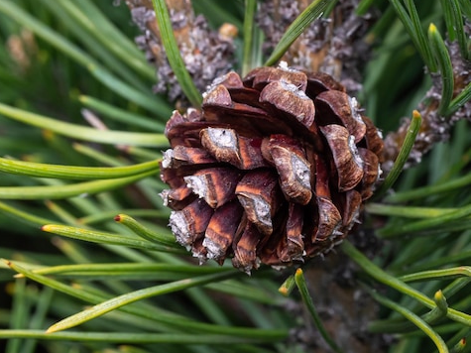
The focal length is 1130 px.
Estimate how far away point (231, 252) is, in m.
0.209
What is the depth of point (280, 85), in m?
0.202
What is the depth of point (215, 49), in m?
0.240
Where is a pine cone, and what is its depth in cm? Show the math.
Position in the image: (270, 169)
Endpoints: (171, 216), (369, 121)
Size in pixels = sqrt((369 - 171)^2 + (216 - 121)^2) = 220 px
Real size: about 4.0 cm
Distance = focal length * real size / size in pixels = 1130 * 4.0 / 220 = 20.5 cm
